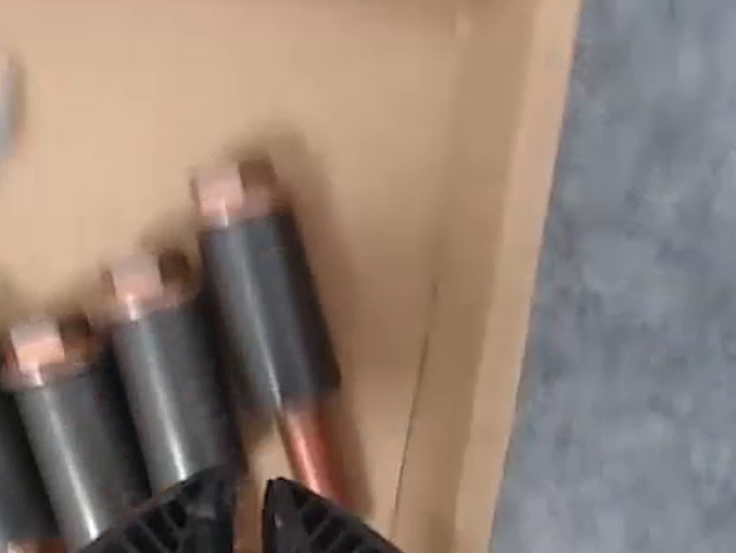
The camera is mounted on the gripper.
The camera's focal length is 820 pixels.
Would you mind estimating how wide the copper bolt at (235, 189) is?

0.6 in

